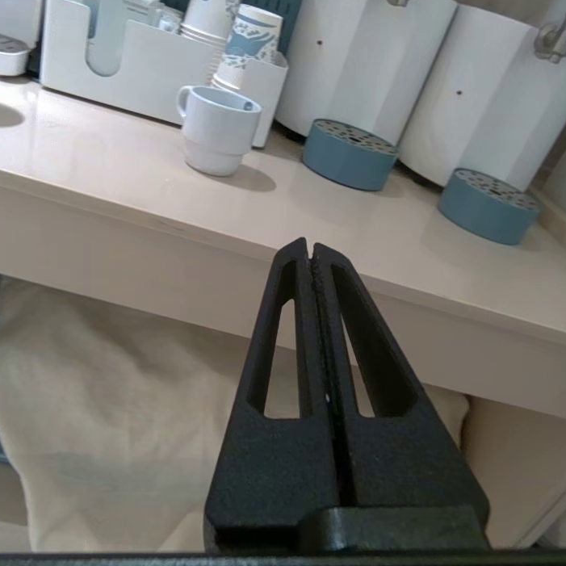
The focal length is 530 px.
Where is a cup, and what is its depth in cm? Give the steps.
Pixel: (219, 112)
Endpoints: (183, 123), (252, 141)
Size in pixels = √((252 − 183)² + (141 − 123)²) = 71 px
True size ≈ 7.2 cm
Distance from the camera = focal length × true size ÷ size in pixels = 530 × 7.2 ÷ 71 = 53.7 cm
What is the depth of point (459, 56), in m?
0.701
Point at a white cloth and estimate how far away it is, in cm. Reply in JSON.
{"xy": [111, 379], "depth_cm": 71.5}
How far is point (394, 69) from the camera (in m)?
0.699
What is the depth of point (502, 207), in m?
0.639
